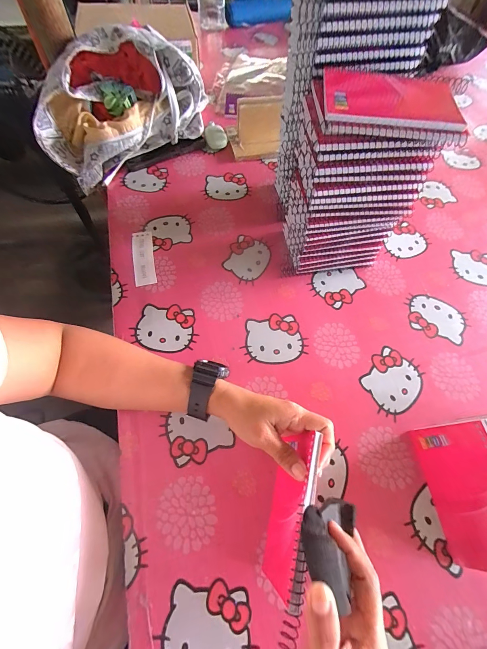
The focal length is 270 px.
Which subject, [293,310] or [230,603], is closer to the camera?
[230,603]

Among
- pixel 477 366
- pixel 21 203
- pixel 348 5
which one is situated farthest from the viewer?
pixel 21 203

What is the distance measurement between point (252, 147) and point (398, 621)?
2.391 ft

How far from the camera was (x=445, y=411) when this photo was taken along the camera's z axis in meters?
0.351

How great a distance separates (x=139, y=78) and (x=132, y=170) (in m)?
0.158

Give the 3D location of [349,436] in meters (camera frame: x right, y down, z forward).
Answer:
(0.129, 0.137, 0.334)

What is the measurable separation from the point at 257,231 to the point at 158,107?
0.315 meters

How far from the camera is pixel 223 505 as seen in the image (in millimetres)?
299

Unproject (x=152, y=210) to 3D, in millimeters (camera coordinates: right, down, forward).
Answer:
(-160, -201, 483)

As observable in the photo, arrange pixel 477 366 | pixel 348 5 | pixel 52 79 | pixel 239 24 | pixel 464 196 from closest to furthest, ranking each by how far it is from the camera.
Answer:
1. pixel 348 5
2. pixel 477 366
3. pixel 52 79
4. pixel 464 196
5. pixel 239 24

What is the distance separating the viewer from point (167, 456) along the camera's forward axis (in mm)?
318

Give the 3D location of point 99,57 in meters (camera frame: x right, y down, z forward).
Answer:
(-0.247, -0.457, 0.469)

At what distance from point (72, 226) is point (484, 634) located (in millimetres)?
1881

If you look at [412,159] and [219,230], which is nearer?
[412,159]

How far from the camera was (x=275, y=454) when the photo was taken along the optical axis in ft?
0.863

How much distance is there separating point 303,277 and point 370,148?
192mm

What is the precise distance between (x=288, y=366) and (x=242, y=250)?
8.16 inches

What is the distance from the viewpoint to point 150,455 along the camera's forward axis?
0.318m

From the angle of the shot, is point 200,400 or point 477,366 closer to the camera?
point 200,400

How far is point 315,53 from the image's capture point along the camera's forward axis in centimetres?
28.5

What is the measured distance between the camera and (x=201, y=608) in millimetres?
263

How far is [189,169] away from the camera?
537mm

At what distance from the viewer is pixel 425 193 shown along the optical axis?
1.764ft
